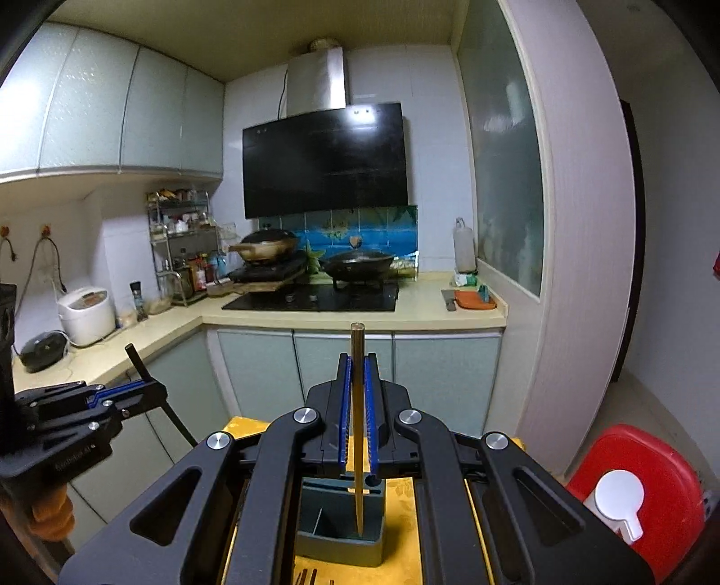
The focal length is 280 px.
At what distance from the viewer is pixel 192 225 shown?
1284 mm

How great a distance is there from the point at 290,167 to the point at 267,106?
49.9 cm

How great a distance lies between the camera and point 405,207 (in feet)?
4.35

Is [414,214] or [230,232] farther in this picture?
[230,232]

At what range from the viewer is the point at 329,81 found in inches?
44.09

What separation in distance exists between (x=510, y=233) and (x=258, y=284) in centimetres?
98.0

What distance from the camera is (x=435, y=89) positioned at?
1120mm

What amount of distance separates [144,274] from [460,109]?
71.48 inches

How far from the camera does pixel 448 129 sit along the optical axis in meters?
1.18

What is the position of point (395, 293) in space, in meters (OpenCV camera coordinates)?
(0.158, -0.010, 1.159)

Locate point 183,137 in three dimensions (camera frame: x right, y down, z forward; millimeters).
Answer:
(-899, -815, 1046)

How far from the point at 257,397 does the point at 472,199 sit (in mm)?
1396

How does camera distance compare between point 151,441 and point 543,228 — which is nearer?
point 543,228

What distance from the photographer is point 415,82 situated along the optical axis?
44.18 inches

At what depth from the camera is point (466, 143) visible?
1.18 meters

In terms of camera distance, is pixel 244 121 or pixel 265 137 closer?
pixel 265 137

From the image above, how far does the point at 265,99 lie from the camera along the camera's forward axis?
125.6 cm

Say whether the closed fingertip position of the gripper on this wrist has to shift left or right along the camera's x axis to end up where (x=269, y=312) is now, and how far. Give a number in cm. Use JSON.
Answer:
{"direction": "left", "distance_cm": 34.1}

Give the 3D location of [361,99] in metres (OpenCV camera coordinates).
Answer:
(0.019, -1.034, 1.199)

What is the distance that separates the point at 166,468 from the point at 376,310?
1.05 m

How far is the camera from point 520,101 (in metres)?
0.52

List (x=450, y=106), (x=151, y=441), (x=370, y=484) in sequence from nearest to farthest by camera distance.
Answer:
(x=370, y=484), (x=151, y=441), (x=450, y=106)

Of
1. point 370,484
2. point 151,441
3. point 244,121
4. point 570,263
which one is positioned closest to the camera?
point 370,484

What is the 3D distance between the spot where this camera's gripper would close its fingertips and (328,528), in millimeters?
296

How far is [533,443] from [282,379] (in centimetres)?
95.9

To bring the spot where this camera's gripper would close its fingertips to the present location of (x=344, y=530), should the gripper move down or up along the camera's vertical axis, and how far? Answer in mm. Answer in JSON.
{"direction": "down", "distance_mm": 275}

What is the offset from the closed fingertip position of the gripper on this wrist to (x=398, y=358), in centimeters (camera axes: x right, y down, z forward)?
(13.9, 18.2, 81.2)
